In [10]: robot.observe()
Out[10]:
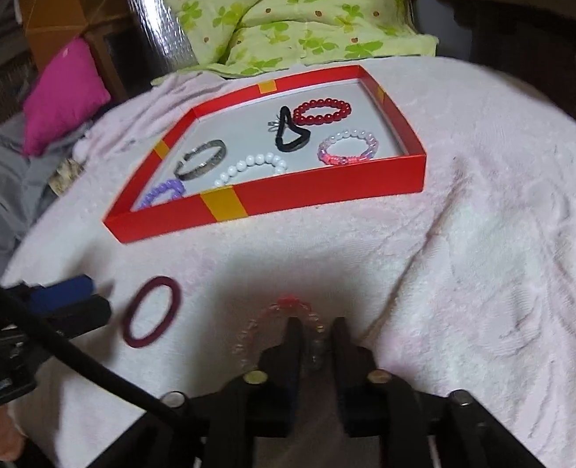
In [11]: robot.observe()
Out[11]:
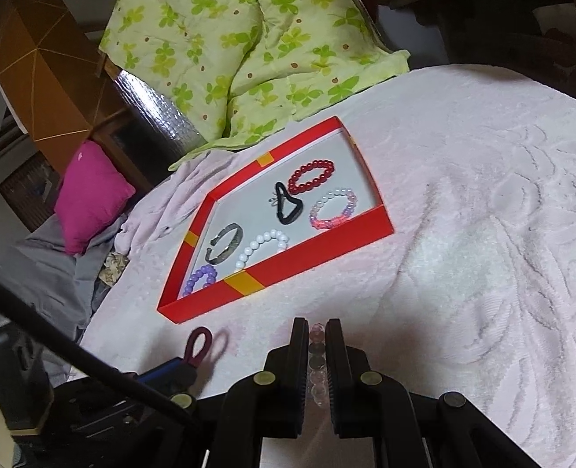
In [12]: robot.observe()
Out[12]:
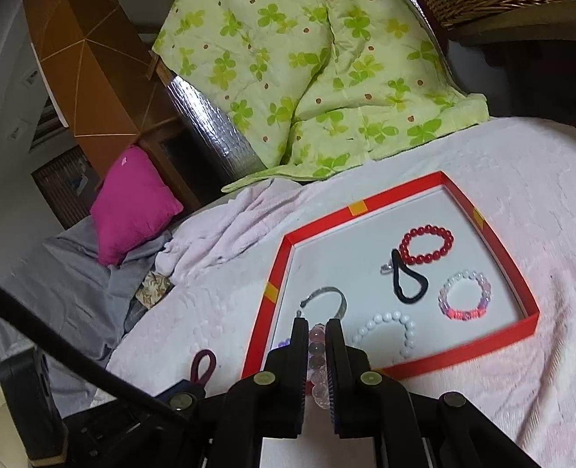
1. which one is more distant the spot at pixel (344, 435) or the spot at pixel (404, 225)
the spot at pixel (404, 225)
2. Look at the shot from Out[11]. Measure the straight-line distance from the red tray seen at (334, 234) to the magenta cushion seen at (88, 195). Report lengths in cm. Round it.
98 cm
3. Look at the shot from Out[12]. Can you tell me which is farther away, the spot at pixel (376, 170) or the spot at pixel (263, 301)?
the spot at pixel (376, 170)
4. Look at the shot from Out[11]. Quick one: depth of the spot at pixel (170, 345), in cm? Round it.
28 cm
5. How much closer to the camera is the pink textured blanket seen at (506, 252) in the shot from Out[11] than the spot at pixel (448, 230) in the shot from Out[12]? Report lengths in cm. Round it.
14 cm
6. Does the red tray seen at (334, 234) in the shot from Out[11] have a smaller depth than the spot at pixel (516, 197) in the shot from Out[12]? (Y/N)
Y
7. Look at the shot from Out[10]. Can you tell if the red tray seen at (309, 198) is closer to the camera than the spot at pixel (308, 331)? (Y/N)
N
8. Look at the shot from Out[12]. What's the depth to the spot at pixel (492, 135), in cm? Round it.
40 cm
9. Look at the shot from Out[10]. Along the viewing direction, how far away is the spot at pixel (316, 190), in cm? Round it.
17 cm
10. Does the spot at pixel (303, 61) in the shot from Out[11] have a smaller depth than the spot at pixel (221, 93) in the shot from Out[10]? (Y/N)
N
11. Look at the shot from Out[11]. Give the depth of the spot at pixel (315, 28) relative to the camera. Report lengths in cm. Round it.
69 cm
